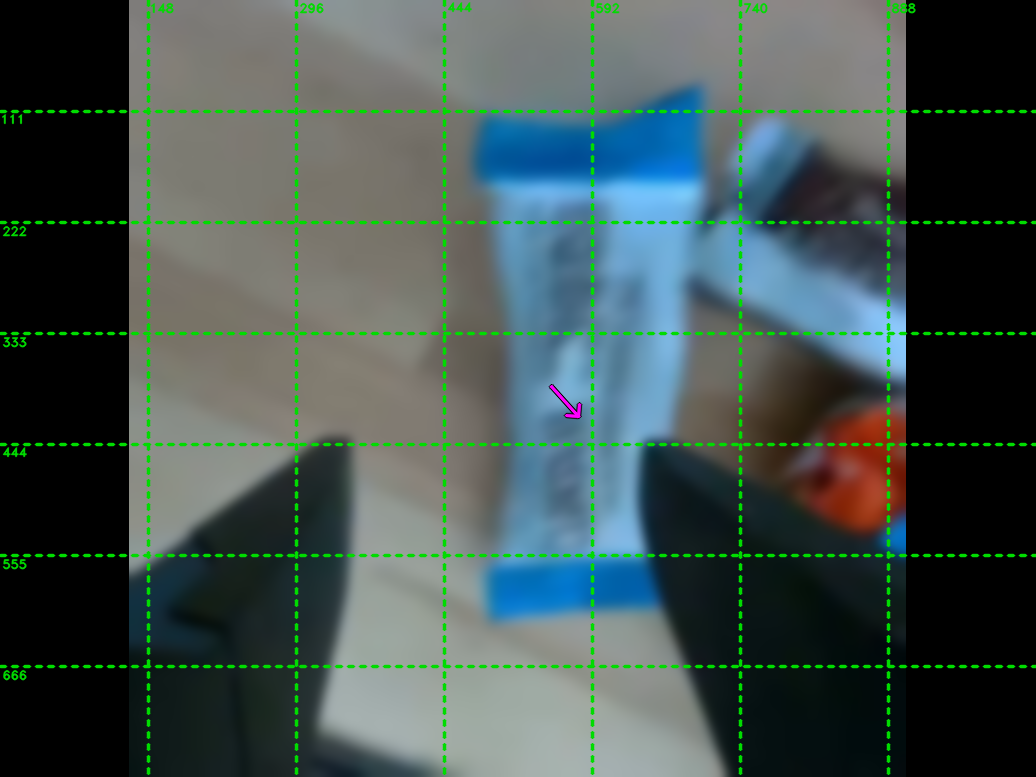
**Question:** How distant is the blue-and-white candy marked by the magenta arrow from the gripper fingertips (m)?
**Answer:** 0.021 m.

